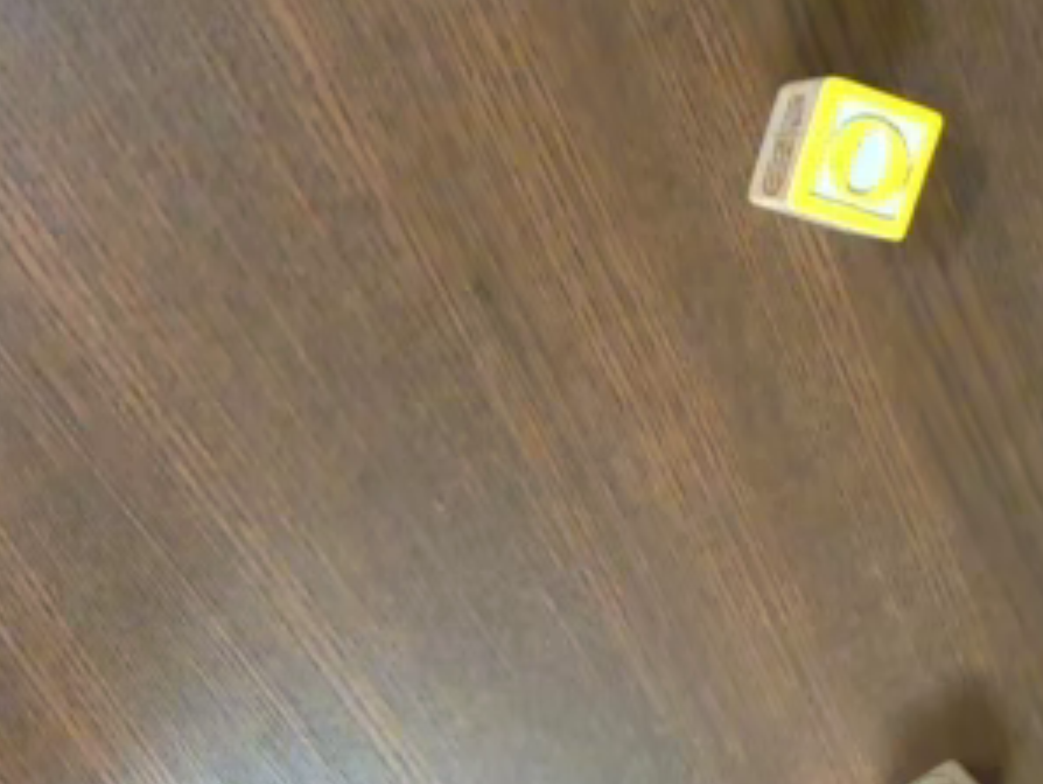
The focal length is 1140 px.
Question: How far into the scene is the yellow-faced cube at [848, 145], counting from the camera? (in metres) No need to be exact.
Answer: I'd estimate 0.26 metres.

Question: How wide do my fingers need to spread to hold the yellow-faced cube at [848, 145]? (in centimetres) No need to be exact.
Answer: Around 4 centimetres, I'd say.

